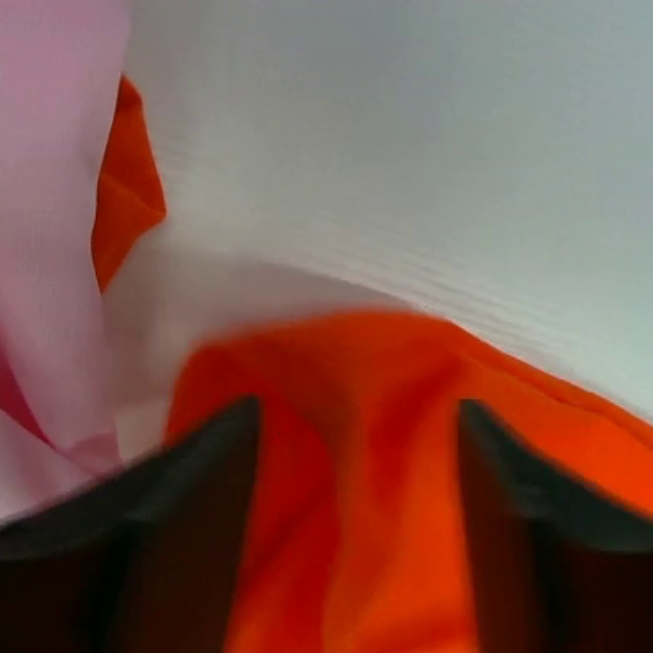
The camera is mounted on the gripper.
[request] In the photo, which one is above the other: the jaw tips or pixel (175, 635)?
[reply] the jaw tips
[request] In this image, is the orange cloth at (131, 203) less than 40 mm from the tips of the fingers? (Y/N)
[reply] N
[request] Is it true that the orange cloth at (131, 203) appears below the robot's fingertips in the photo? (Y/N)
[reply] N
